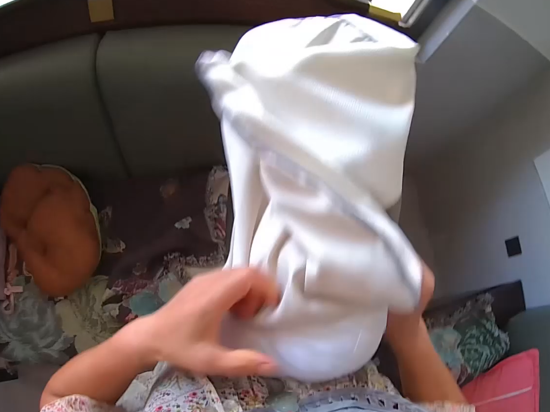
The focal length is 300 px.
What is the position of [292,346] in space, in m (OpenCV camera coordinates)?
(0.013, 0.110, 0.217)

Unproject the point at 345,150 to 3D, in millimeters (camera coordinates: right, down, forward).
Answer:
(58, -47, 241)

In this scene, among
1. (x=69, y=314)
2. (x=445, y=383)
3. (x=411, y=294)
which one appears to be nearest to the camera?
(x=411, y=294)

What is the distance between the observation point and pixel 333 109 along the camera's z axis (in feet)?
0.80

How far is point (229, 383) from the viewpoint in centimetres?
22.0

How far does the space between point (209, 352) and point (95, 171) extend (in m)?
0.81

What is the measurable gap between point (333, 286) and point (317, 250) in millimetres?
28

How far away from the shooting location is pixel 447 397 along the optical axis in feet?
0.92

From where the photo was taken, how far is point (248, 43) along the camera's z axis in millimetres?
373

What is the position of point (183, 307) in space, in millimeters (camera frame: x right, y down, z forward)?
(-73, 79, 220)

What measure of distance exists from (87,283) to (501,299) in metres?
1.67

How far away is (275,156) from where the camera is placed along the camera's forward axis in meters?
0.23

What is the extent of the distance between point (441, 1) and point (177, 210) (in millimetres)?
1033

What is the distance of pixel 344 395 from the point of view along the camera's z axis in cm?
21.1

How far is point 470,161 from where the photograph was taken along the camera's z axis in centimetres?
112.8

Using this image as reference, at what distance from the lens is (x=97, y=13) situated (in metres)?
0.48

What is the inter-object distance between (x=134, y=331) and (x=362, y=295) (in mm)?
193

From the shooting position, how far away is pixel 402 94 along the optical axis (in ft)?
0.90

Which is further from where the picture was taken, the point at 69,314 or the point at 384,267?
the point at 69,314

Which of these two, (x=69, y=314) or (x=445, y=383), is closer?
(x=445, y=383)

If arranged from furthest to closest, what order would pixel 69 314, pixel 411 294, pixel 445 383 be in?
pixel 69 314
pixel 445 383
pixel 411 294

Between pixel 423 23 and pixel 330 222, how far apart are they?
0.89m
